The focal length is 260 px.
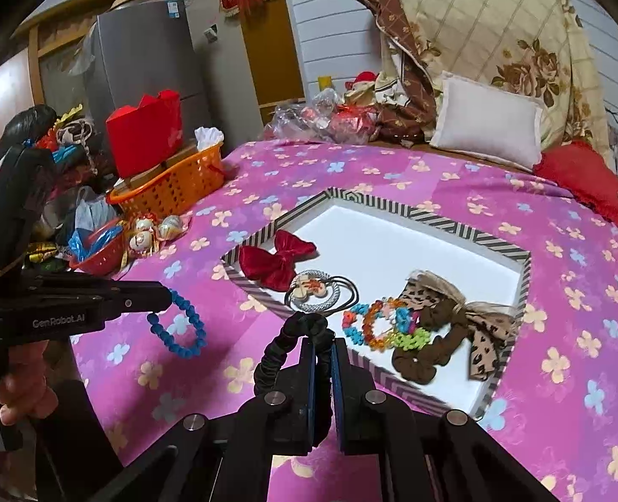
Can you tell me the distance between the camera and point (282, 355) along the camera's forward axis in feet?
0.43

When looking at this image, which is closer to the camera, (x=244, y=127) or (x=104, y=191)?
(x=104, y=191)

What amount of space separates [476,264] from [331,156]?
53.2 centimetres

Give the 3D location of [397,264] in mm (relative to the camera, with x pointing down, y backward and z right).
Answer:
(16, -311, 109)

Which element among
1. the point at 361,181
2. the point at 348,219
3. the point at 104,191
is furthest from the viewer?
the point at 104,191

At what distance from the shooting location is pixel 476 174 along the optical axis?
1.584 feet

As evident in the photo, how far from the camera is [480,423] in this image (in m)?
0.14

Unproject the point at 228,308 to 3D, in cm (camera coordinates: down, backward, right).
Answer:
(6.9, -30.4, -9.9)

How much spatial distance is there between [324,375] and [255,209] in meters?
0.41

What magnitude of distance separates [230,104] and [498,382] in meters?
1.83

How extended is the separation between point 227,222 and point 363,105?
81.0cm

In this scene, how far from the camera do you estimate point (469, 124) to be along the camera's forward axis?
27.76 inches

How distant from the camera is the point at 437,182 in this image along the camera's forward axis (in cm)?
44.8

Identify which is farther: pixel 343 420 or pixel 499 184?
pixel 499 184

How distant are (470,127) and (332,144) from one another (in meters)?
0.49

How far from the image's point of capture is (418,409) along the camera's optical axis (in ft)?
0.56

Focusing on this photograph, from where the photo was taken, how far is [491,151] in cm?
66.6

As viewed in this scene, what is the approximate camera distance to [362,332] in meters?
0.23

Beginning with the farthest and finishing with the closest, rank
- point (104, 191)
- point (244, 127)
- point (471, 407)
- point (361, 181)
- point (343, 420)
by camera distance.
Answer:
point (244, 127) → point (104, 191) → point (361, 181) → point (471, 407) → point (343, 420)

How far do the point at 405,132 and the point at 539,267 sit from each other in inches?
27.88

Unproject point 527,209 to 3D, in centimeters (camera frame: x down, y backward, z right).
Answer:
(-9.7, -37.5, 42.2)

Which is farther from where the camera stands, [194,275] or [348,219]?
[348,219]

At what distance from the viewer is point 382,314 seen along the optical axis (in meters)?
0.25
